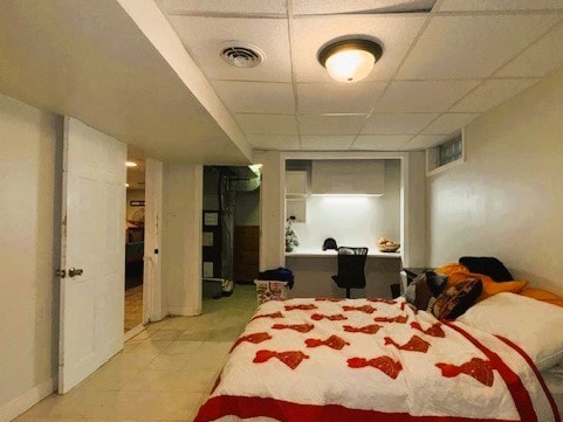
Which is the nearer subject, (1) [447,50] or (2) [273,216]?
(1) [447,50]

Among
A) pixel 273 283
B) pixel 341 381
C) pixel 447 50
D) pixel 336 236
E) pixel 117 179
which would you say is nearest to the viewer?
pixel 341 381

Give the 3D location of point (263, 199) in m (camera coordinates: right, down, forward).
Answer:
(-0.25, -0.17, 4.55)

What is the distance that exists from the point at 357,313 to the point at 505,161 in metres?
1.88

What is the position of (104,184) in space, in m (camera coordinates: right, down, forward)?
(-1.71, -0.26, 3.03)

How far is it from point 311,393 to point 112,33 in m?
1.94

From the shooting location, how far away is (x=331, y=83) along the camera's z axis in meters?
2.33

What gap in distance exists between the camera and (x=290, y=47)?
6.09 feet

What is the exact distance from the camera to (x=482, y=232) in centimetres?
283

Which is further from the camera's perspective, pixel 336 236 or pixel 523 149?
pixel 336 236

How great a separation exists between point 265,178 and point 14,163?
9.30 feet

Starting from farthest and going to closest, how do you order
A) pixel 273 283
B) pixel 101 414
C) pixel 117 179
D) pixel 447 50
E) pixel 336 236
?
1. pixel 336 236
2. pixel 273 283
3. pixel 117 179
4. pixel 101 414
5. pixel 447 50

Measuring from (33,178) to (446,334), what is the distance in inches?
126

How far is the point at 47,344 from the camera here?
8.16 feet

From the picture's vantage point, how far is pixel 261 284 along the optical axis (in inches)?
159

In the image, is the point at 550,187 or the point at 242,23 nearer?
the point at 242,23

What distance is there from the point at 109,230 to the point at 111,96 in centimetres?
149

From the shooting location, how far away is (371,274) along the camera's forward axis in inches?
197

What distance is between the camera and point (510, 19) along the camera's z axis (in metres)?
1.52

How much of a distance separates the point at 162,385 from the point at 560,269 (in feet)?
10.5

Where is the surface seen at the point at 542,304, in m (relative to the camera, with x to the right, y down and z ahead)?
(1.57, 0.56, 1.66)

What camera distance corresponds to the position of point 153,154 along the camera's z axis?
3.90 m

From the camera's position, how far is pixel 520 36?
1.66 metres
